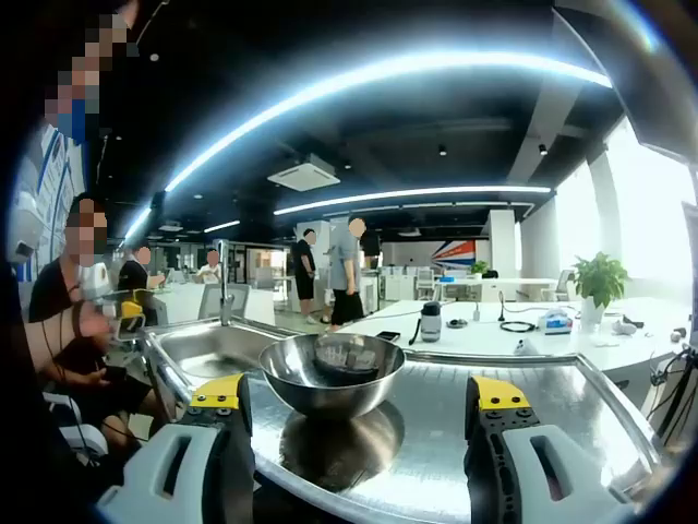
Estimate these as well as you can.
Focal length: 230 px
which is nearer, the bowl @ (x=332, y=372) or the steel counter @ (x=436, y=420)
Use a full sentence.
Of the bowl @ (x=332, y=372) and the steel counter @ (x=436, y=420), the lower depth value goes to the steel counter.
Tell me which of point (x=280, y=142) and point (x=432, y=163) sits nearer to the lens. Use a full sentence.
In the depth comparison of point (x=280, y=142) and point (x=432, y=163), the closer one is point (x=280, y=142).
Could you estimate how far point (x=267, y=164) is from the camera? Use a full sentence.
From the lens, point (x=267, y=164) is about 10.6 feet away.
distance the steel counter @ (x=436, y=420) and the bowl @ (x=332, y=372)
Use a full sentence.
The distance of the steel counter @ (x=436, y=420) from the bowl @ (x=332, y=372) is about 0.6 feet.
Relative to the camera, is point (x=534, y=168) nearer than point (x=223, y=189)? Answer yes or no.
Yes
